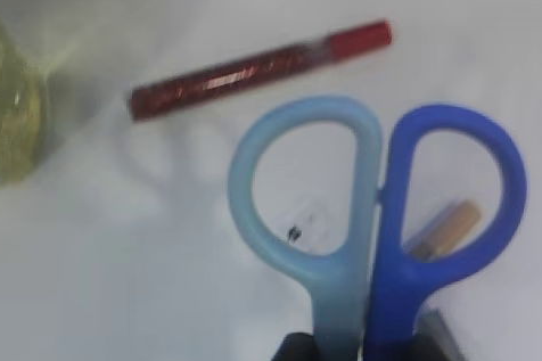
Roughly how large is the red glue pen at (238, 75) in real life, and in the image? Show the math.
True span ≈ 13.1 cm
Edges: (130, 107), (391, 32)
Span in the image = √((391 - 130)² + (107 - 32)²) = 272 px
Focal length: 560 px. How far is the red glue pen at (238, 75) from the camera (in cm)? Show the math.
Distance from the camera = focal length · true span / span in the image = 560 · 13.1 / 272 = 27.0 cm
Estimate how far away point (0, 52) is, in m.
0.210
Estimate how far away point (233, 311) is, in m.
0.252
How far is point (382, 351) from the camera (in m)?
0.111
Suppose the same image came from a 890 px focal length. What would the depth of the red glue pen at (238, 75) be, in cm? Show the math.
Distance from the camera = focal length · true span / span in the image = 890 · 13.1 / 272 = 42.9 cm
